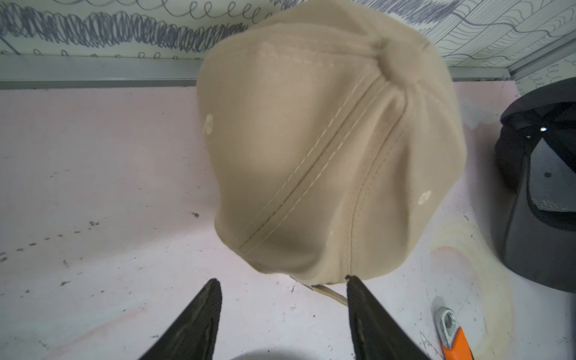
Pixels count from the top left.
If a sensor reports each object's distance from the lens in meters, which reading would be higher, the orange handle at pixel x=459, y=346 or the tan cap at pixel x=331, y=114?
a) the orange handle b) the tan cap
a) the orange handle
Which would a lidar pulse from the camera bounce back from later: the orange handle at pixel x=459, y=346 or the tan cap at pixel x=331, y=114?
a) the tan cap b) the orange handle
b) the orange handle
Cropping in from just one edge, from which edge, bottom or top, would the tan cap at pixel x=331, y=114 survive longer than the orange handle at pixel x=459, y=346?
a) top b) bottom
b) bottom
Which of the tan cap at pixel x=331, y=114 or the orange handle at pixel x=459, y=346 does not have the other one to its left, from the camera's view?
a) the orange handle b) the tan cap
b) the tan cap
Asked to hand over the left-hand one of the two as seen in the picture, which would you give, the orange handle at pixel x=459, y=346 or the tan cap at pixel x=331, y=114?
a) the orange handle b) the tan cap
b) the tan cap
